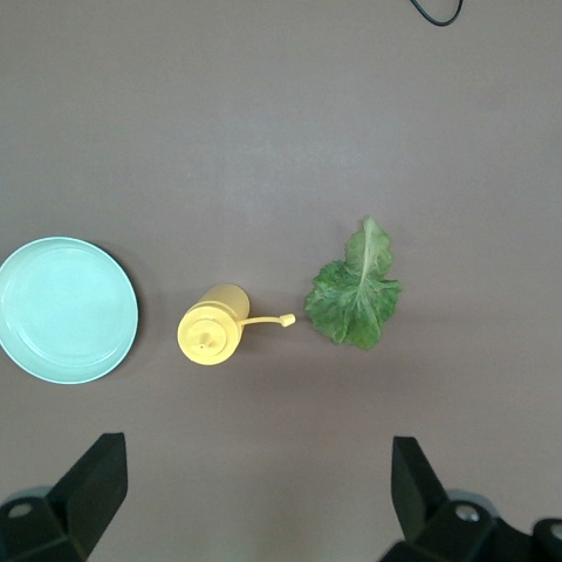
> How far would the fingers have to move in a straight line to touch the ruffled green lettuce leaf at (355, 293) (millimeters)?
About 442 mm straight-line.
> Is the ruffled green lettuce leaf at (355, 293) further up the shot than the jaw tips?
Yes.
